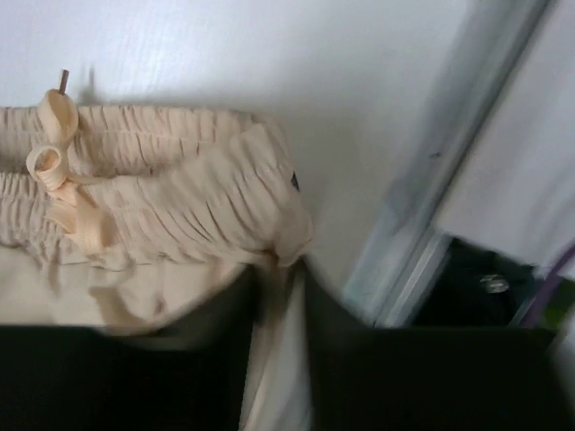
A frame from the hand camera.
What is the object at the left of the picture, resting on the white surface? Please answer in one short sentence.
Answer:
It is a beige garment with a gathered, elasticated waistband.
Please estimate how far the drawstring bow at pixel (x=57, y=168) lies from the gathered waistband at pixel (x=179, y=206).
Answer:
Estimated: 2.7 in.
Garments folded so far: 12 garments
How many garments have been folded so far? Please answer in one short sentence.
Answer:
So far, 12 garments have been folded.
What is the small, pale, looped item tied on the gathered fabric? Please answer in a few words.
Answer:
A fabric bow
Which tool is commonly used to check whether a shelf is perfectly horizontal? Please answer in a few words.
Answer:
A spirit level
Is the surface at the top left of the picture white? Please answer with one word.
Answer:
Yes
